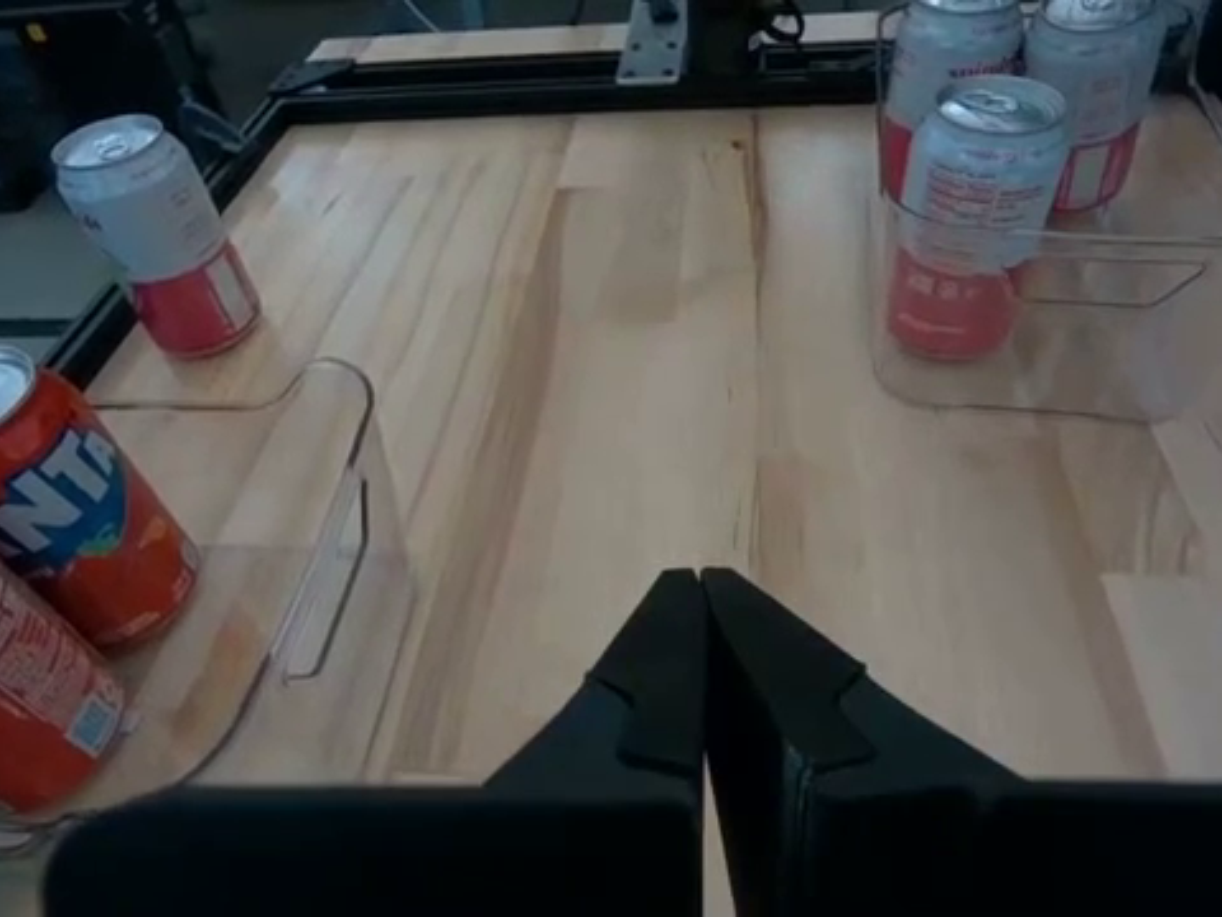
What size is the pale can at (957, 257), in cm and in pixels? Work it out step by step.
Physical size ~ 12.7 cm
Edges: (928, 356), (1011, 78)
Size in pixels = sqrt((1011 - 928)**2 + (356 - 78)**2) = 290 px
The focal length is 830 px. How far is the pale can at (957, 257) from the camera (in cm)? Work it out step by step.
Distance from the camera = focal length * physical size / size in pixels = 830 * 12.7 / 290 = 36.3 cm
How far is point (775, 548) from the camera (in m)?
0.364
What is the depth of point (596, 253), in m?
0.528
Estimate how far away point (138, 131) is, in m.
0.420
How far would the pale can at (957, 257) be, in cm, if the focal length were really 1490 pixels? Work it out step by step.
Distance from the camera = focal length * physical size / size in pixels = 1490 * 12.7 / 290 = 65.3 cm
